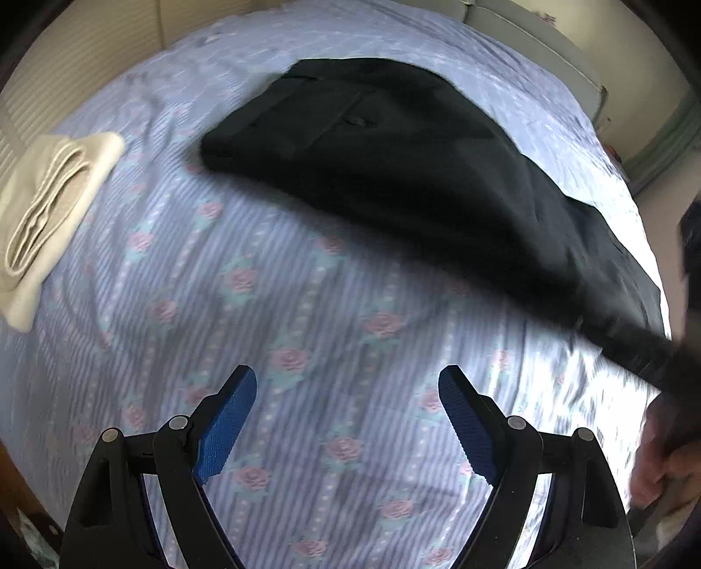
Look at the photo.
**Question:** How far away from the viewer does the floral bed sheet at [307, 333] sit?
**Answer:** Approximately 6.5 in

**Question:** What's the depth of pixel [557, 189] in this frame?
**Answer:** Approximately 10.6 in

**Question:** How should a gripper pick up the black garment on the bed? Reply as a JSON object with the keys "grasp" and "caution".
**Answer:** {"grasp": "pinch a layer of fabric at an edge and lift slowly", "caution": "avoid catching the bed covering underneath"}

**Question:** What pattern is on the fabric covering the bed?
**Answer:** Stripes with pink roses

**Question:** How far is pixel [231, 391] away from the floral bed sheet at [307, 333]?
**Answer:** Approximately 3.2 in

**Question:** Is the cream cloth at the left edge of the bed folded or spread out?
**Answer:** Folded

